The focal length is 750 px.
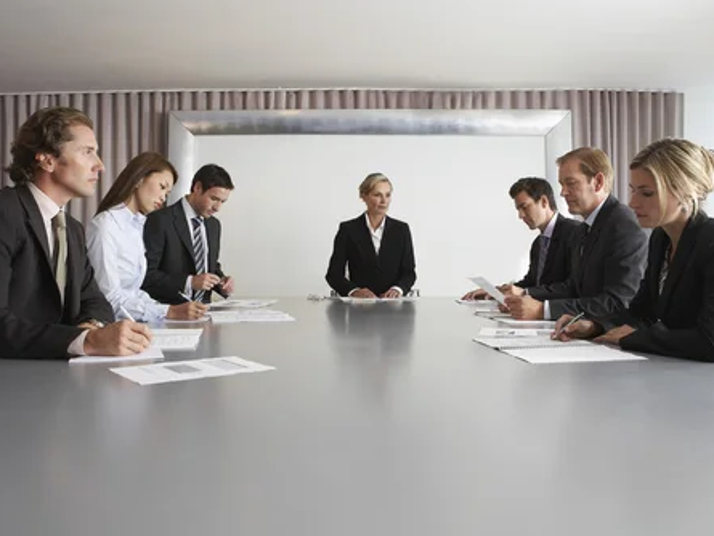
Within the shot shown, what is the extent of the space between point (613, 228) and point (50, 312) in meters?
1.91

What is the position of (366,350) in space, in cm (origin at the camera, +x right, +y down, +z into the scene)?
(2, 21, 188)

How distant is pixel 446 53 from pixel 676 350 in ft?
13.4

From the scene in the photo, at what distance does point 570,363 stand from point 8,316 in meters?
1.27

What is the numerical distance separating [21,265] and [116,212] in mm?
1014

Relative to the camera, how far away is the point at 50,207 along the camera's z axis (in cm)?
207

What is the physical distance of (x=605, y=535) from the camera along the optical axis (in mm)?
613

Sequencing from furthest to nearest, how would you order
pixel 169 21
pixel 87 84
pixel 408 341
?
pixel 87 84, pixel 169 21, pixel 408 341

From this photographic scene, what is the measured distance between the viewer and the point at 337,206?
6.63 metres

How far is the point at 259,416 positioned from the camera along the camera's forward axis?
3.57 ft

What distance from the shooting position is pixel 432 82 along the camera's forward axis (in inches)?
249

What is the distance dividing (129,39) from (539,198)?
296 centimetres

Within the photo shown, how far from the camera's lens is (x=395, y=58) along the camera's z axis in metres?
5.56

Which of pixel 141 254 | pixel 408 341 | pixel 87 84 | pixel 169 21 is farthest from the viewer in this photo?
pixel 87 84

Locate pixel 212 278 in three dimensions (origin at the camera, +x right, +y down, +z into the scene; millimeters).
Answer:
(-642, 46, 3339)

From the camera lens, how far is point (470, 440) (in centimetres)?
95

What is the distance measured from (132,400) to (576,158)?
7.78 feet

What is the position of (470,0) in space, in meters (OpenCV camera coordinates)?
(0.65, -1.53, 4.27)

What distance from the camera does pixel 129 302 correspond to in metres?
2.72

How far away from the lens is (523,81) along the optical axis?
6.31 meters

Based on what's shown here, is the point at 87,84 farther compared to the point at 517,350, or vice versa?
the point at 87,84

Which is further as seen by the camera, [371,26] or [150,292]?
[371,26]
